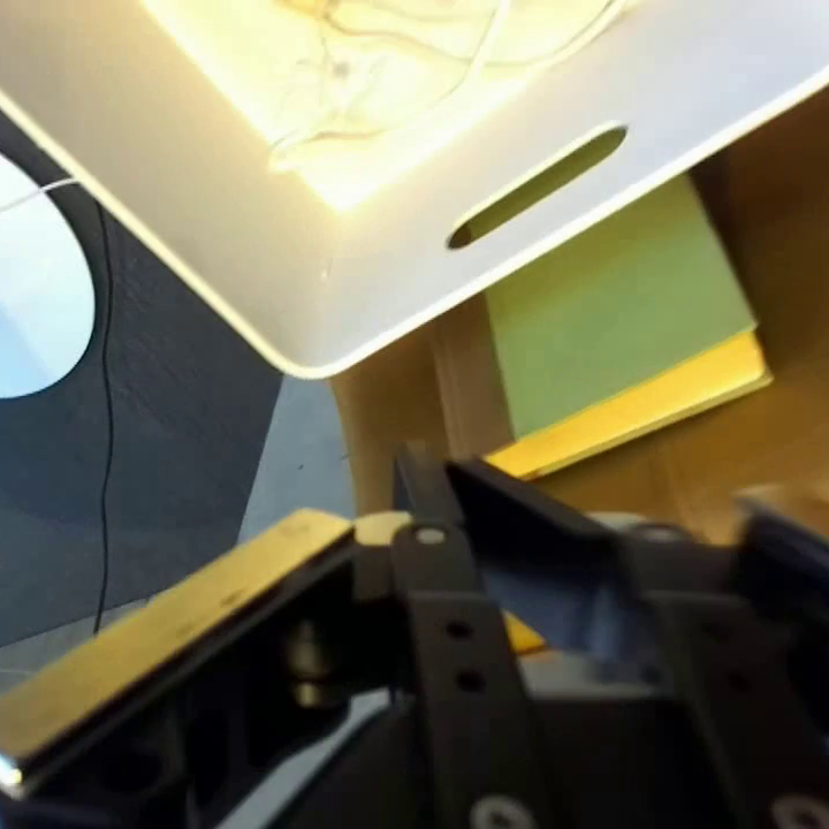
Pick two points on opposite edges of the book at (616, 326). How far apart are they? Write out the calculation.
True size ≈ 14.5 cm
Edges: (444, 403), (734, 275)
Size in the image = √((734 - 444)² + (403 - 275)²) = 317 px
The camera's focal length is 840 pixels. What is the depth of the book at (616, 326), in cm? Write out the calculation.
Depth = focal length × true size / size in the image = 840 × 14.5 / 317 = 38.4 cm
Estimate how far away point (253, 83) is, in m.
0.51
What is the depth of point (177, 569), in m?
1.90
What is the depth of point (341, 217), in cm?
54.6
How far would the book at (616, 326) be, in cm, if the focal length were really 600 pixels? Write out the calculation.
Depth = focal length × true size / size in the image = 600 × 14.5 / 317 = 27.4 cm
